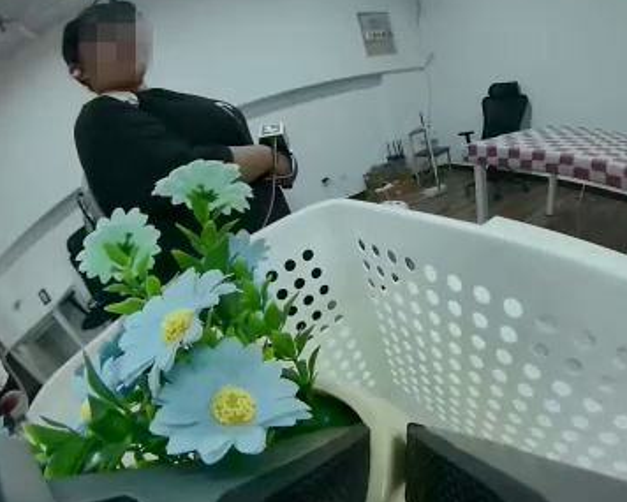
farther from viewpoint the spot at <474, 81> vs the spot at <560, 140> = spot at <474, 81>
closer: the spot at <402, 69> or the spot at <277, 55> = spot at <277, 55>
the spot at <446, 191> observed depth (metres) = 2.75
